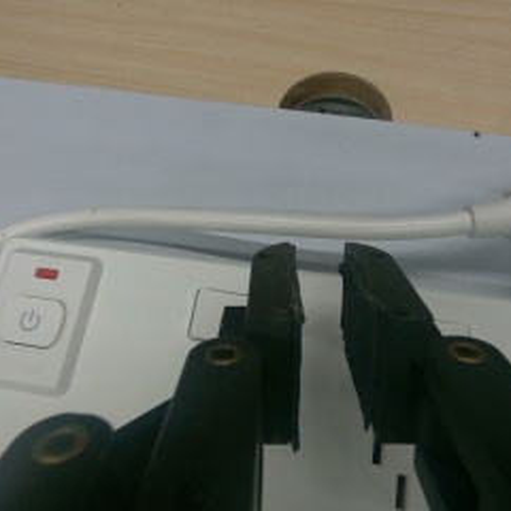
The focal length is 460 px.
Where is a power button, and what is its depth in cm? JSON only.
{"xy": [28, 326], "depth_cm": 12.6}
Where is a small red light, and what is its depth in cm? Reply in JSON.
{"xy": [47, 273], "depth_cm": 13.1}
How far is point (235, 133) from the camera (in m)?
0.174
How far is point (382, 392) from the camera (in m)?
0.074
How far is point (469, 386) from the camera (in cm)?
6.3
